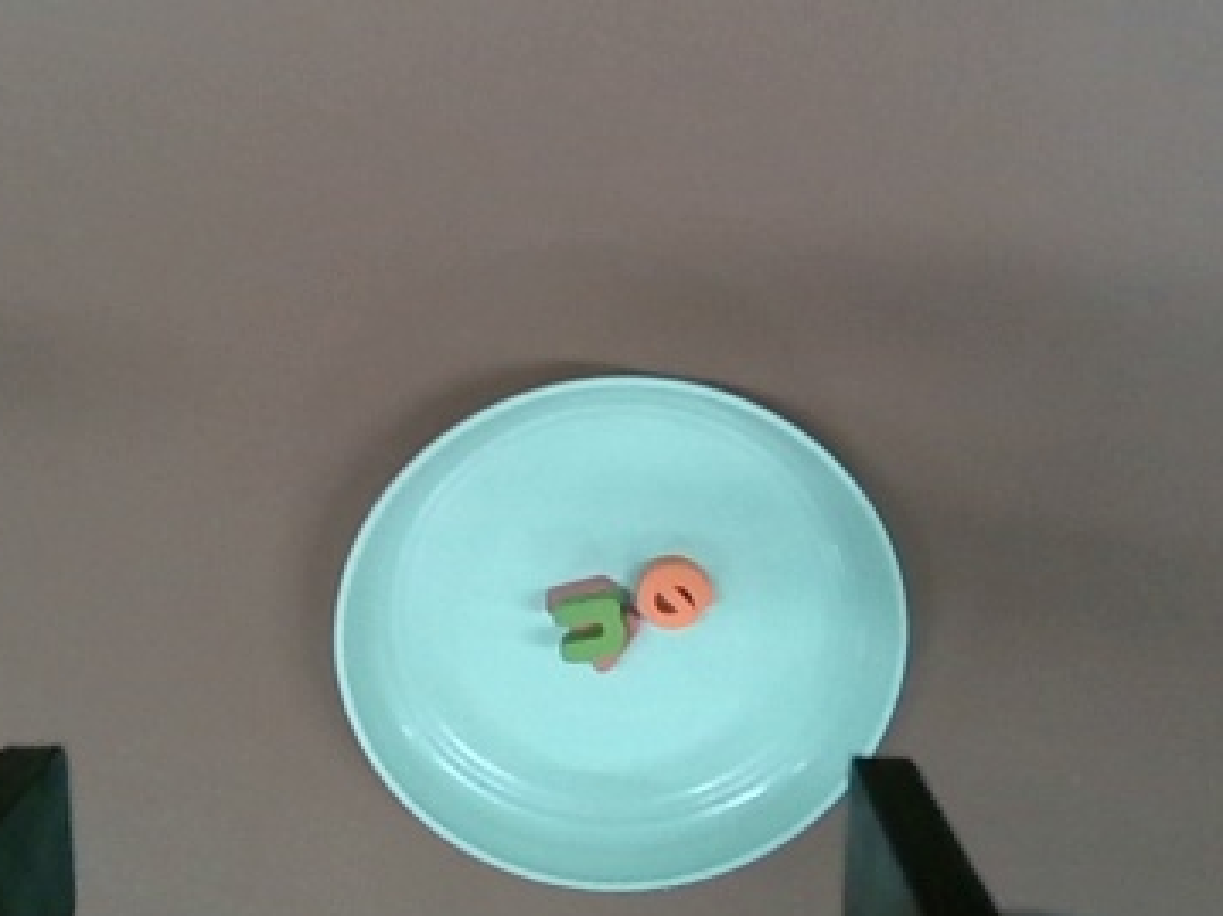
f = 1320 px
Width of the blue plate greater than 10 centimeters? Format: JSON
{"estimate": true}

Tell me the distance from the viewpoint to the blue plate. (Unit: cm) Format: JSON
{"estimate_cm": 49.6}

